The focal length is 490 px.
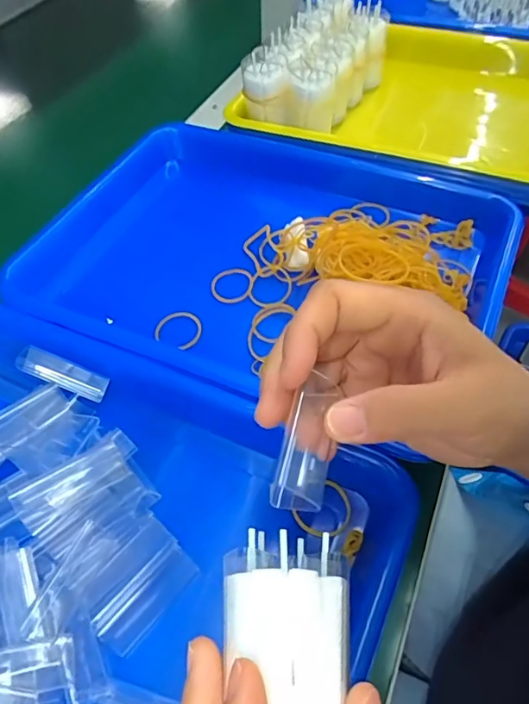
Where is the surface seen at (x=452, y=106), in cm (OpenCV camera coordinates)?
(22.4, -29.1, 61.2)

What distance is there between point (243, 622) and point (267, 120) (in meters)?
0.414

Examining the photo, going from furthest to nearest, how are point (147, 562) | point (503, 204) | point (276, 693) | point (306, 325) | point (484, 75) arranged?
point (484, 75)
point (503, 204)
point (147, 562)
point (306, 325)
point (276, 693)

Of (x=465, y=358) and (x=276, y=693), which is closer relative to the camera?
(x=276, y=693)

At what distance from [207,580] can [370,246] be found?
23.9cm

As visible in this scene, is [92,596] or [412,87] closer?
[92,596]

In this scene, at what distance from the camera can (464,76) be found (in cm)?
57.3

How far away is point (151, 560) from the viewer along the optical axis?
25.1 centimetres

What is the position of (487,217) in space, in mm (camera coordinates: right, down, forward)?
(175, -105, 399)

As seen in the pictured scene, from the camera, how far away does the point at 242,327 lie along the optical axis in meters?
0.351

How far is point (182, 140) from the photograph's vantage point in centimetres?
46.0

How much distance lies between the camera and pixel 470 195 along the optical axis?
0.402 metres

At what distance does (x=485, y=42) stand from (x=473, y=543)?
20.13 inches

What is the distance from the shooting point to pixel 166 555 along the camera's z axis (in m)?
0.253

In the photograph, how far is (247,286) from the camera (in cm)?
36.8

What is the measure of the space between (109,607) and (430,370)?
189 millimetres

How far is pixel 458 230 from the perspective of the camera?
400mm

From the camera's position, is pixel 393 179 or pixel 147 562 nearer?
pixel 147 562

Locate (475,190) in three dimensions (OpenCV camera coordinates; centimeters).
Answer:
(16.6, -12.7, 40.0)

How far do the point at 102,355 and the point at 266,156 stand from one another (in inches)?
9.41

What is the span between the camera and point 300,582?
0.163 metres

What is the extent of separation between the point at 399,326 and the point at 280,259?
0.187m

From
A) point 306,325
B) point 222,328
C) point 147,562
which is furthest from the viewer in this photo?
point 222,328
